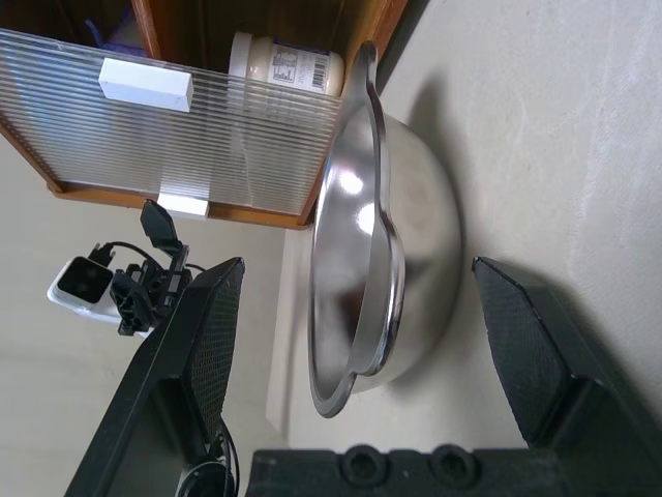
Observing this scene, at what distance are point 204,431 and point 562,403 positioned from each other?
6.3 centimetres

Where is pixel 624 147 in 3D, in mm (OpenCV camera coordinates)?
(68, -22, 91)

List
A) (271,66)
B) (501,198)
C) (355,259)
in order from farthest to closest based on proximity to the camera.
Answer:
(271,66) > (355,259) > (501,198)

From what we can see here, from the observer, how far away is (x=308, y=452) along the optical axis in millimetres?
64

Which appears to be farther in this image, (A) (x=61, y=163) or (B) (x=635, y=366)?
(A) (x=61, y=163)

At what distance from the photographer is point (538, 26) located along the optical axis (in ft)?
0.421

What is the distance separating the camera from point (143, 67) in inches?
10.52

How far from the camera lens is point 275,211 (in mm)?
532

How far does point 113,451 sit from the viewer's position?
0.188ft

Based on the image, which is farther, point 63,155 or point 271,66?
point 63,155

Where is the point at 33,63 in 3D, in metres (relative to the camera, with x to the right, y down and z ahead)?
(-0.200, -0.126, 0.277)

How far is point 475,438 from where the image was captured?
0.130m

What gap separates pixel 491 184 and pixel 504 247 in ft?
0.089

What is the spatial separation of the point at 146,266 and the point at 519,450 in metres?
0.379

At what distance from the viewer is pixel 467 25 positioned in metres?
0.175

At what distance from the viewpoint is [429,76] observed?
0.212 m

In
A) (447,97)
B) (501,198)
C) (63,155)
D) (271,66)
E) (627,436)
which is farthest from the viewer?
(63,155)

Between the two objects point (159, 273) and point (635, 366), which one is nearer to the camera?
point (635, 366)

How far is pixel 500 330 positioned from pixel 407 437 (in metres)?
0.110

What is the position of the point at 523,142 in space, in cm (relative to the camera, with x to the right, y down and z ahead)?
(6.3, -3.3, 12.8)

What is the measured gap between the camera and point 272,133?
342 mm

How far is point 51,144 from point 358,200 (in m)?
0.345

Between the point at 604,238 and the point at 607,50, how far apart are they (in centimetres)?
4.9
